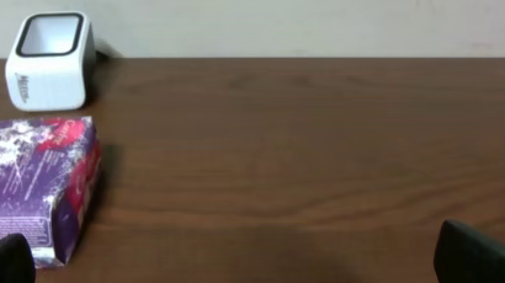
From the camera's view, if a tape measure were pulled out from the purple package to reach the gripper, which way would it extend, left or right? right
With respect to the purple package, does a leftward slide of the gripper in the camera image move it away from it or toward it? toward it
